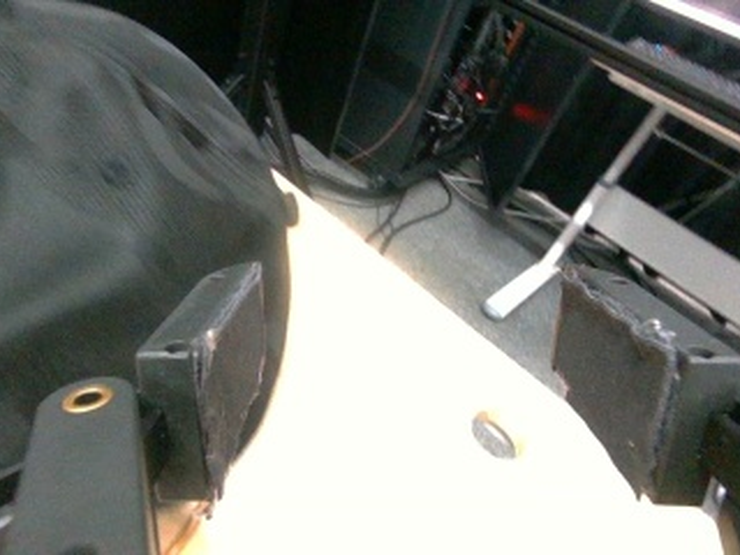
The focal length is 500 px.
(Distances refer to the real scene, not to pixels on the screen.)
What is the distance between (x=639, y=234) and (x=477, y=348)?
4.316 feet

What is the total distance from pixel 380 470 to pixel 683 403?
1.036ft

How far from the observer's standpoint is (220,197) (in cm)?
14.5

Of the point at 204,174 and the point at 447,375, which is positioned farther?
the point at 447,375

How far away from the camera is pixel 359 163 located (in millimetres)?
1745

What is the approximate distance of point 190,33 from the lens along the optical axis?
151.1 centimetres

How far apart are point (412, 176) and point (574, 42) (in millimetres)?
935

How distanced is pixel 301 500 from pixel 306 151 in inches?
63.31

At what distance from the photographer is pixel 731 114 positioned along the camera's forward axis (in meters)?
0.85

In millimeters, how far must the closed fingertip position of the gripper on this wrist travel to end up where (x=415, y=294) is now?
404

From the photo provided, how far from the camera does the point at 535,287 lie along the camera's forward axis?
161.2cm

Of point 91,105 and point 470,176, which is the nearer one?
point 91,105

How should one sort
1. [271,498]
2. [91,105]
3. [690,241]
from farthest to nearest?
[690,241] → [271,498] → [91,105]

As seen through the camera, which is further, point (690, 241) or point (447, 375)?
point (690, 241)

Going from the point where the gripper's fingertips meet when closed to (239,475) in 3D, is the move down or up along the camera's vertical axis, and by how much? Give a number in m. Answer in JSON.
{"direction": "down", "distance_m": 0.122}

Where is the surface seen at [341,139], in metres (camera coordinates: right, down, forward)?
(-0.099, -0.469, 1.712)

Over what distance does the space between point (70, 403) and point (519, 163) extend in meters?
1.76

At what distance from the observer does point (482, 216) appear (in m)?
1.95

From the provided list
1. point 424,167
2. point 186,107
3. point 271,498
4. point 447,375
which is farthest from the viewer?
point 424,167

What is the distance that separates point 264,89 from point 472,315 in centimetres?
93.6

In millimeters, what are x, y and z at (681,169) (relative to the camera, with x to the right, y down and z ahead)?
(1012, -351, 1647)

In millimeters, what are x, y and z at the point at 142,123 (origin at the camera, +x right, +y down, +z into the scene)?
(-60, -41, 131)

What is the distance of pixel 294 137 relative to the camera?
1806 millimetres

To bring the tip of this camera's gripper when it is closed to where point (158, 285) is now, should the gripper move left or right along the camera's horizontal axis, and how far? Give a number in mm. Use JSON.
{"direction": "left", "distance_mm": 56}

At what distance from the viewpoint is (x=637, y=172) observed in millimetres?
1722

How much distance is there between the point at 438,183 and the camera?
201.7 cm

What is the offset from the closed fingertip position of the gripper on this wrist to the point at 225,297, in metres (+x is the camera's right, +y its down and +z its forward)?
(-0.030, -0.003, -0.030)
